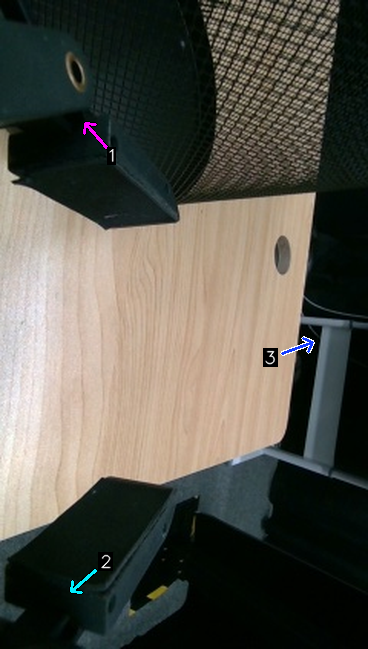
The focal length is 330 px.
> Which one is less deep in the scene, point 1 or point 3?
point 1
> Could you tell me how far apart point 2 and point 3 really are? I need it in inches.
86.9in
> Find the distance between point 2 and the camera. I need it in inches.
2.5in
